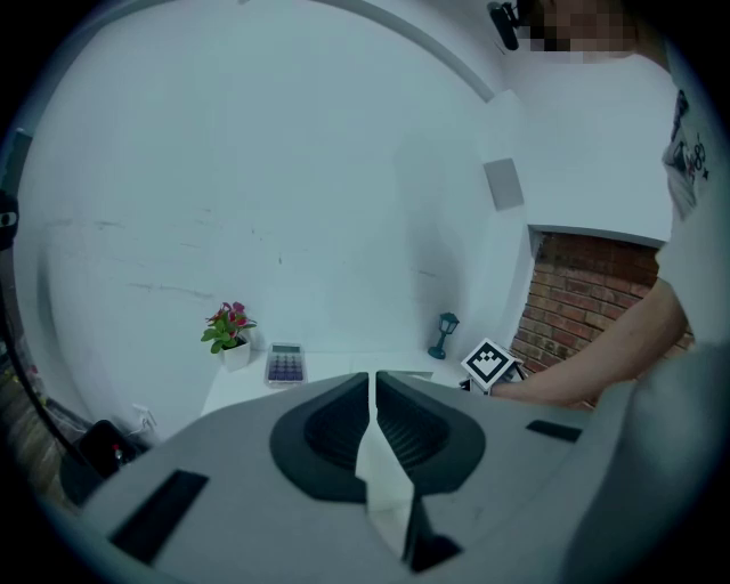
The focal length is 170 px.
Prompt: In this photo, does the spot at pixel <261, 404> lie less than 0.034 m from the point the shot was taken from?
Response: No

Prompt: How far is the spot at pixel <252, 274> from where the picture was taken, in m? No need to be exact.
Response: 0.38 m

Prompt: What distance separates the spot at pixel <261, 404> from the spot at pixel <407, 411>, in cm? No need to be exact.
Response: 7 cm

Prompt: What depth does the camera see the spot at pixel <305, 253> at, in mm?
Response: 425 mm

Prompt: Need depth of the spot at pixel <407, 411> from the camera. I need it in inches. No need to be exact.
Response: 3 in

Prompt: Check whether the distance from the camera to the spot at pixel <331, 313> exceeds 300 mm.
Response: Yes

